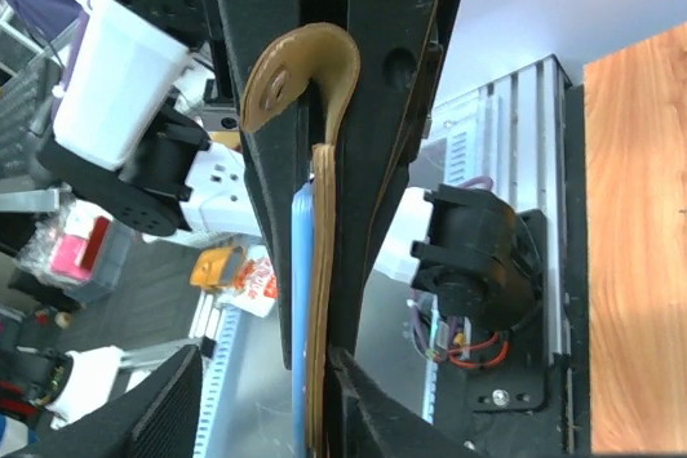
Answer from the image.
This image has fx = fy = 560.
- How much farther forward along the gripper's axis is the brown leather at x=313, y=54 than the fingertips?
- About 1.5 inches
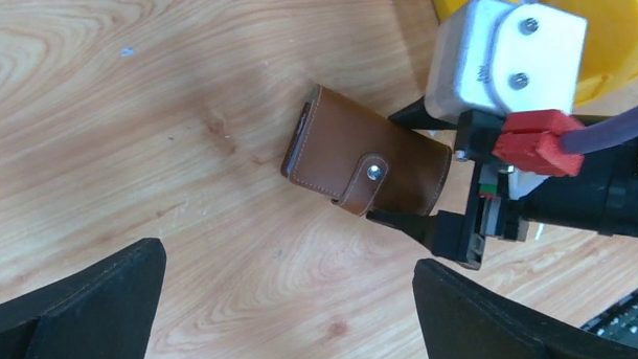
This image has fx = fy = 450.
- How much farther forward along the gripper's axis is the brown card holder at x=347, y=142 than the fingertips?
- About 5.5 inches
